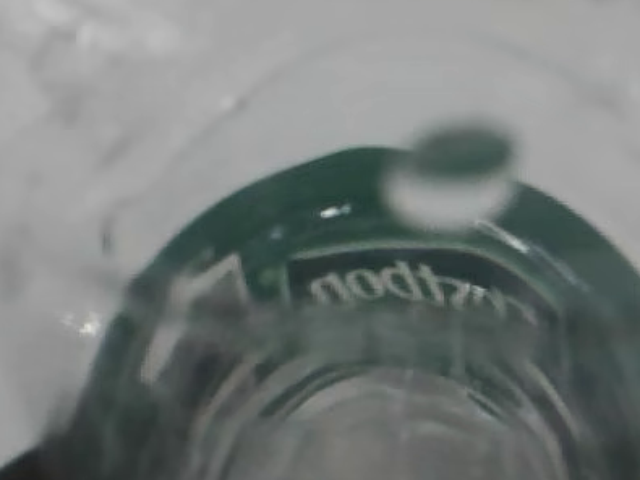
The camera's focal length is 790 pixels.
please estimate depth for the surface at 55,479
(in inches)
3.1 inches
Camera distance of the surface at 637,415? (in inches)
3.5 inches
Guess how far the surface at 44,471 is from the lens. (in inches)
3.2 inches
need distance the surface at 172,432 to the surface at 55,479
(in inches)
0.7 inches
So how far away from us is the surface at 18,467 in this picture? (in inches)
3.2 inches
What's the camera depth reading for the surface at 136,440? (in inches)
3.4 inches
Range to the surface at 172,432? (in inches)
3.7 inches
